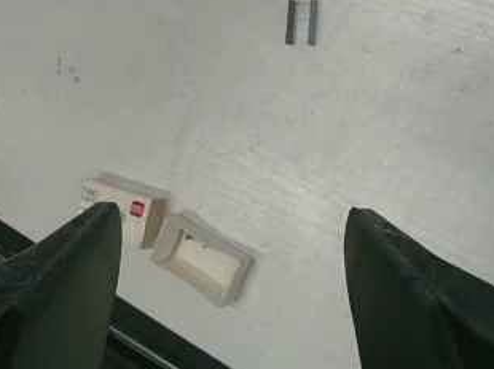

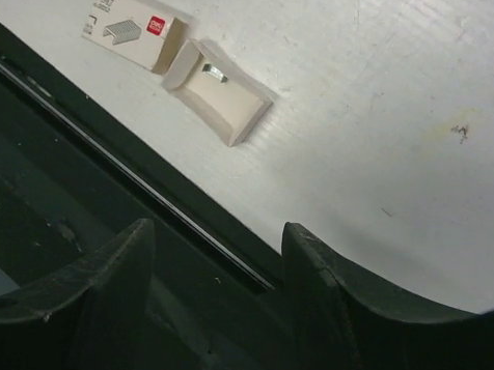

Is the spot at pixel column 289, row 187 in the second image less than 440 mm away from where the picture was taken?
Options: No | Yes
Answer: Yes
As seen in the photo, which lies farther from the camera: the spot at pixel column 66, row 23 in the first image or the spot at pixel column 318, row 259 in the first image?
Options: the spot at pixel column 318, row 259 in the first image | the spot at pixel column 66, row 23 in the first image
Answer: the spot at pixel column 66, row 23 in the first image
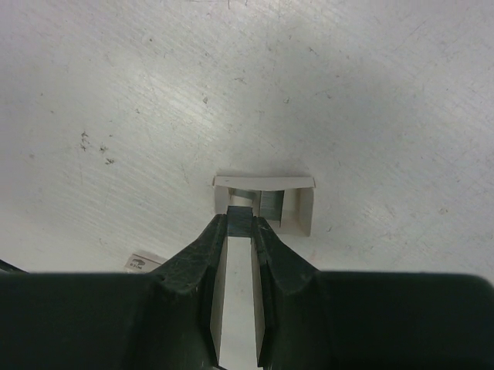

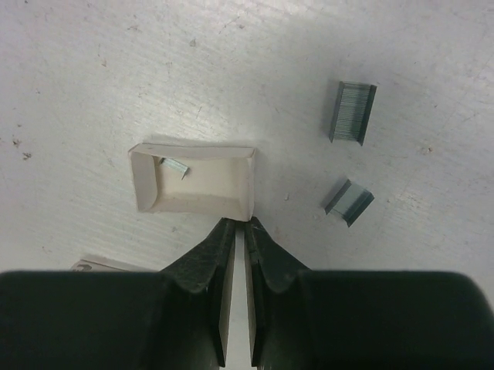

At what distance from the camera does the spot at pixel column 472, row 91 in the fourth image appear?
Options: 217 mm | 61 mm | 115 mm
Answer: 115 mm
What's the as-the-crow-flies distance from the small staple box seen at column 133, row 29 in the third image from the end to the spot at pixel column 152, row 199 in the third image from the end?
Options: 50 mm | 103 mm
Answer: 103 mm
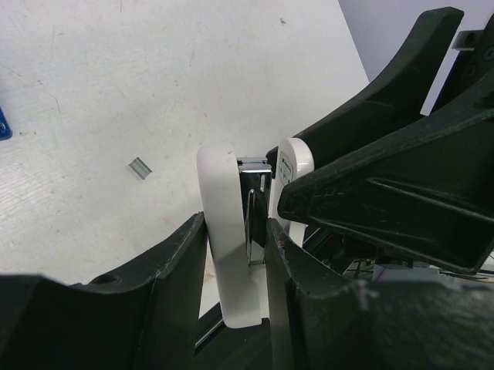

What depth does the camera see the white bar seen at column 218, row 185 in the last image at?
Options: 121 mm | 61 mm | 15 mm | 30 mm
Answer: 121 mm
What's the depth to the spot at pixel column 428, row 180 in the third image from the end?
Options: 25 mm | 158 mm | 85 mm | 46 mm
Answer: 158 mm
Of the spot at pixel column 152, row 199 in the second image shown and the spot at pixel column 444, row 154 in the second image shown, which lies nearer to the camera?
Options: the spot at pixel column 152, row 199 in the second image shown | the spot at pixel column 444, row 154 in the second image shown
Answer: the spot at pixel column 444, row 154 in the second image shown
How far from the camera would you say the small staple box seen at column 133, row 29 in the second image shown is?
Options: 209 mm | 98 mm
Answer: 209 mm
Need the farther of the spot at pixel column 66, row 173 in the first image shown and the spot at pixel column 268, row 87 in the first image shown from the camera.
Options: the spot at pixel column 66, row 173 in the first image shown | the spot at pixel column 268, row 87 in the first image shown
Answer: the spot at pixel column 66, row 173 in the first image shown
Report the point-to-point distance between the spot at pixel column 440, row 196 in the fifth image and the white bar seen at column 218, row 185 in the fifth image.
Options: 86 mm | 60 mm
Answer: 86 mm
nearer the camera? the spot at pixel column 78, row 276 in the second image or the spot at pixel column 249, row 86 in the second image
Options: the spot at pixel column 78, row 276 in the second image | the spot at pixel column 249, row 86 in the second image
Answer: the spot at pixel column 78, row 276 in the second image
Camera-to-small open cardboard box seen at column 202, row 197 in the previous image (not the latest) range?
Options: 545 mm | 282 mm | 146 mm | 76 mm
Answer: 146 mm
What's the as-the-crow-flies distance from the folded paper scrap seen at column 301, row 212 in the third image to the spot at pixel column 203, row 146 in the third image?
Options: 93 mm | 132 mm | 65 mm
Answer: 65 mm
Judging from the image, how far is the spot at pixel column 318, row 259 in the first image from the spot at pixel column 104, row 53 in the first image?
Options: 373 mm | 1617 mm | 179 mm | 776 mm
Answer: 179 mm
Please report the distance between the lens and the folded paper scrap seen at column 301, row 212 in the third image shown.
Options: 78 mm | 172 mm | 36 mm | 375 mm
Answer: 172 mm
